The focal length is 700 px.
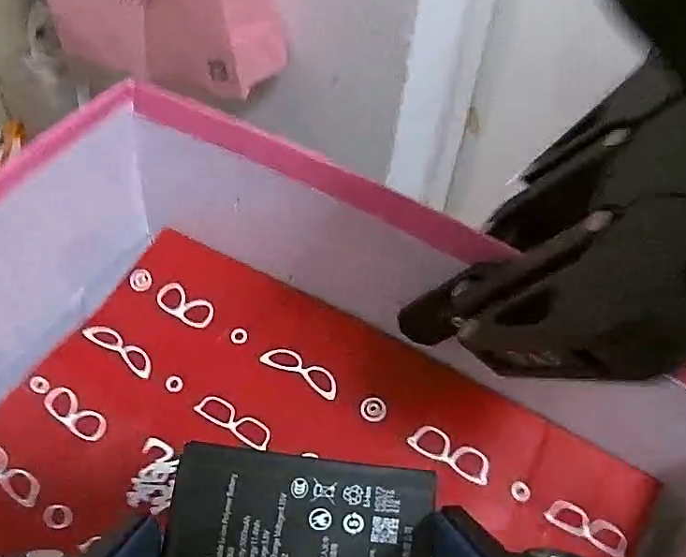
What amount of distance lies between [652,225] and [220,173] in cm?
18.7

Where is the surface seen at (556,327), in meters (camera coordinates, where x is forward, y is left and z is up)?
(0.164, -0.052, -0.011)

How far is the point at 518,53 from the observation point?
82.1 centimetres

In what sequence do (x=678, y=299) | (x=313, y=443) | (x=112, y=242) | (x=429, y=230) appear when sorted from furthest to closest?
(x=112, y=242) > (x=313, y=443) > (x=429, y=230) > (x=678, y=299)

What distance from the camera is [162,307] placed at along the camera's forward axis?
0.316 metres

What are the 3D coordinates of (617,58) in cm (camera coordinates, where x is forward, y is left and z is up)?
(119.2, -51.3, 41.9)

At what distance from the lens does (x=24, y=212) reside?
259mm

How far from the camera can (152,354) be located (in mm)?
305

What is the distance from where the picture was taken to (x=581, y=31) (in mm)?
957

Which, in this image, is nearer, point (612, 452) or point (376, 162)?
point (612, 452)

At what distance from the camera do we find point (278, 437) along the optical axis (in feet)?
0.929

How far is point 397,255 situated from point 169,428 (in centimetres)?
12.1

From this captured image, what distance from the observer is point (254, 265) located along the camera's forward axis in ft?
1.059

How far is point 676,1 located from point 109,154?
0.249 m

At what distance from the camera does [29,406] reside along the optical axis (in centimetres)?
27.5

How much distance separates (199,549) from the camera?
130 mm

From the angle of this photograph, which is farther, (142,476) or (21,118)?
(21,118)

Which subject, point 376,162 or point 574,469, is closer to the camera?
point 574,469

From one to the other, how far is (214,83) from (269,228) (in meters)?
0.514

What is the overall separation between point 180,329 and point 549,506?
0.586ft

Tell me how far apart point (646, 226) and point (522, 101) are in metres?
0.826

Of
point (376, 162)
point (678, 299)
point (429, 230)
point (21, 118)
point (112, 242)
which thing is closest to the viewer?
point (678, 299)

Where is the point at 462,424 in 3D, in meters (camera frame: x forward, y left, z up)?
(0.281, -0.050, -0.059)
